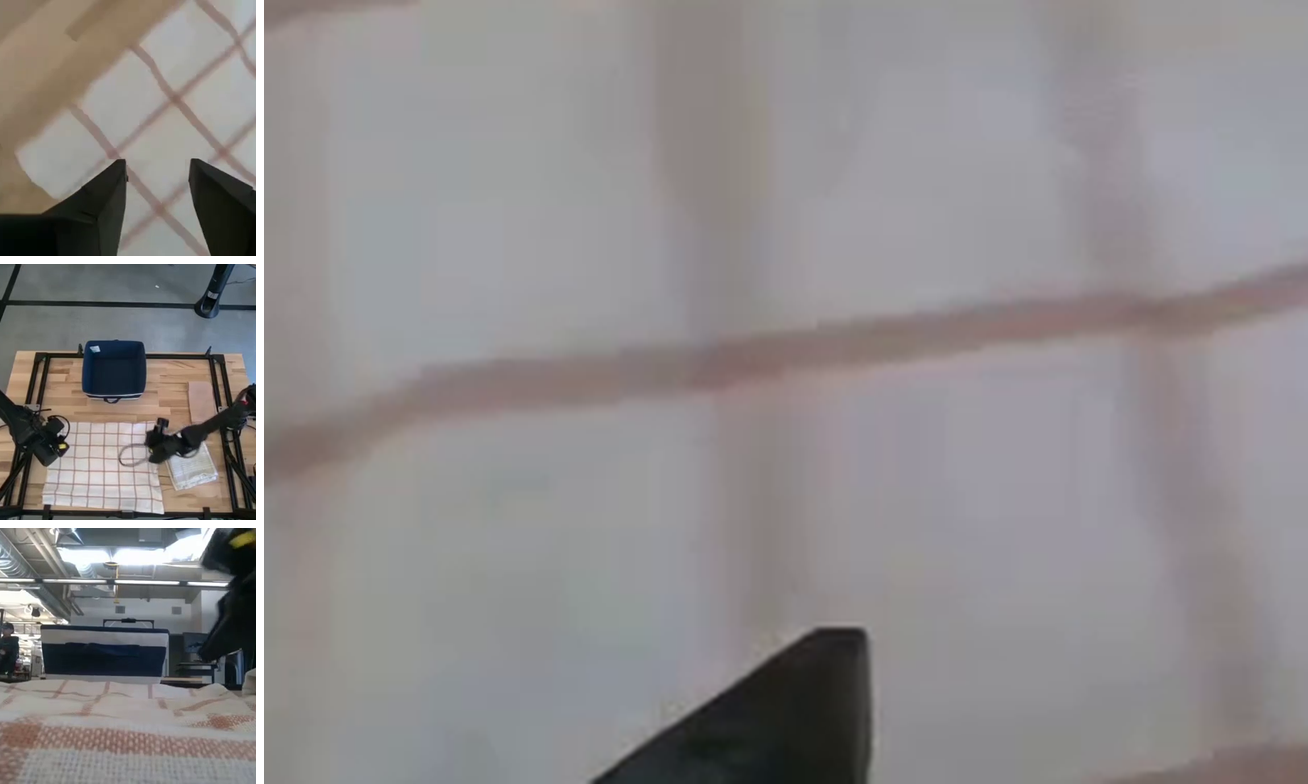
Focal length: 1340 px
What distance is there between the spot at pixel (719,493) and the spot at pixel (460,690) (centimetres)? roughly 3.8 cm
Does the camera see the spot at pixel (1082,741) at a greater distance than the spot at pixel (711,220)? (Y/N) N
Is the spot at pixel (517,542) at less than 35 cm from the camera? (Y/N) Y
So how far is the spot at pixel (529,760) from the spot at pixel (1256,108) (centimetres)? roughly 13.9 cm
